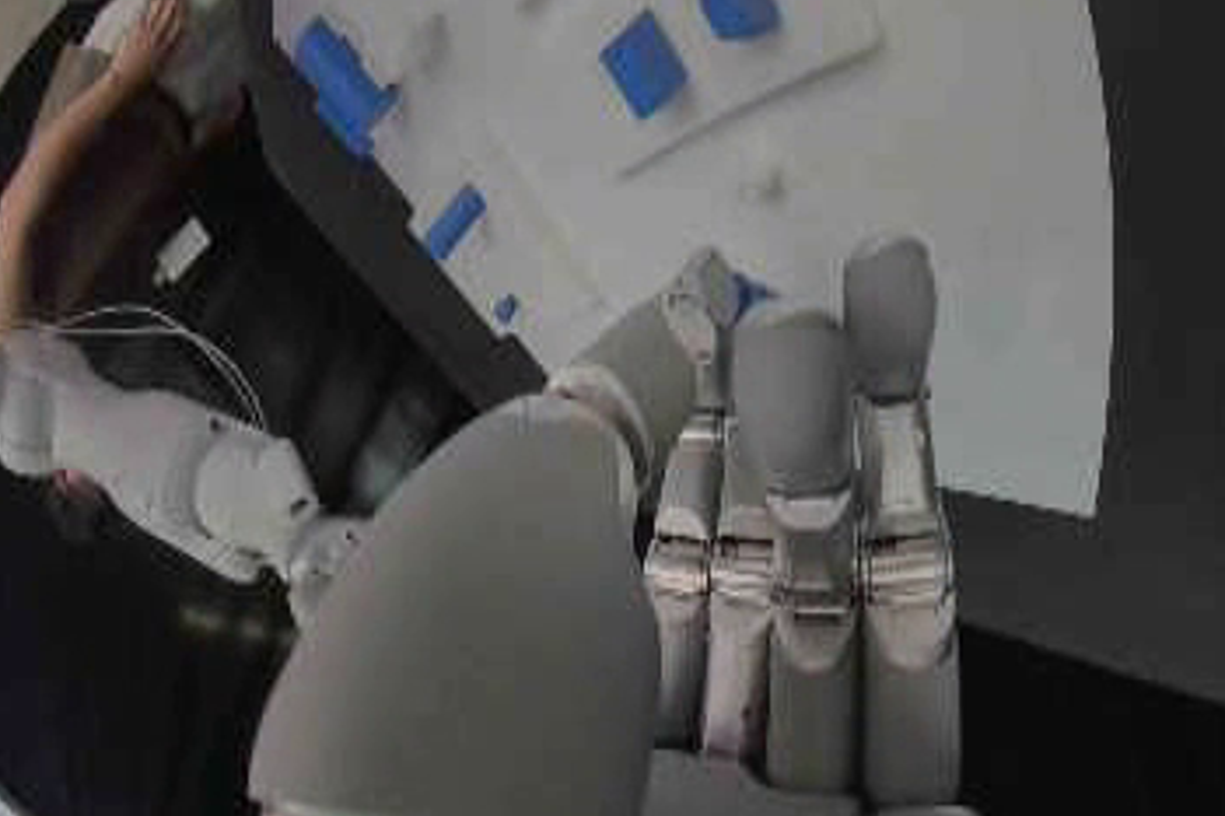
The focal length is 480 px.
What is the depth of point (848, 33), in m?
0.090
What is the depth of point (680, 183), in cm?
17.2
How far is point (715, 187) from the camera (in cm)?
16.4
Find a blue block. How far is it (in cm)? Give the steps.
Location: (642, 57)
Edge pixels: (623, 32), (666, 100)
Size in the image = sqrt((666 - 623)^2 + (100 - 32)^2) = 80 px
Physical size: about 2.0 cm
Depth = focal length * physical size / size in the image = 480 * 2.0 / 80 = 12.0 cm
